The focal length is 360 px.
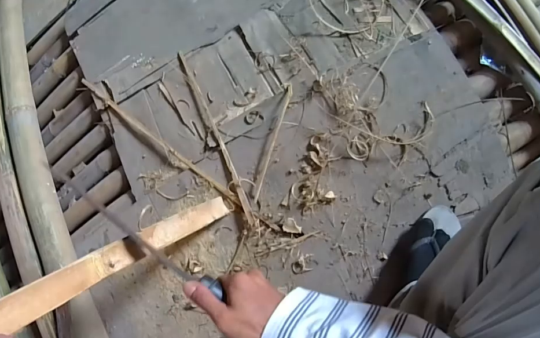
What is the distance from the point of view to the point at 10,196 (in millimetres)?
683

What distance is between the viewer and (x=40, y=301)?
281 millimetres

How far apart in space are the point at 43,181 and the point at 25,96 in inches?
9.69

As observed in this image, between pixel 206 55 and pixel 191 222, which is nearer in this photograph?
pixel 191 222

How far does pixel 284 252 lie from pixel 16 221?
0.62m

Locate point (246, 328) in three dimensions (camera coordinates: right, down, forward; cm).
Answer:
(-2.1, 16.2, 34.0)

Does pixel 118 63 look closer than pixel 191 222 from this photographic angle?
No

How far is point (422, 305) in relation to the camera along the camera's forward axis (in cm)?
42.2

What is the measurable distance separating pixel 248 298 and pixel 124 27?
2.265ft

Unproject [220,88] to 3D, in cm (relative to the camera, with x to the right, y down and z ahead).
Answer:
(-9.3, -15.9, 69.1)

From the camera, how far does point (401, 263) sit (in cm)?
55.3

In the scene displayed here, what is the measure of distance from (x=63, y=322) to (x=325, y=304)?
0.56 meters

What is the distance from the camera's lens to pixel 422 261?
53.6 cm

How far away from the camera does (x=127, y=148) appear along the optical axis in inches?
28.45

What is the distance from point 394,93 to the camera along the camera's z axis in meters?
0.60

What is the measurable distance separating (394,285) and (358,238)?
0.10m

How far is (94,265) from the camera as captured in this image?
0.36 meters

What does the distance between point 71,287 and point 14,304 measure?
0.231 ft

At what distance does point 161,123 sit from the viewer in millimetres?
709

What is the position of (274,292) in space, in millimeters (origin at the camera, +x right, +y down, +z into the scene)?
(6, 135, 377)
